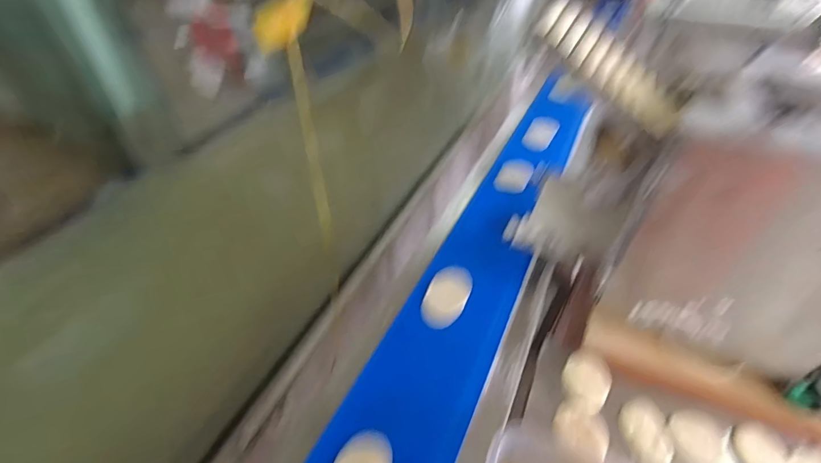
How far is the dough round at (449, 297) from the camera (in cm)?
80.2
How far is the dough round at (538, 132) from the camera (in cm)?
132.5
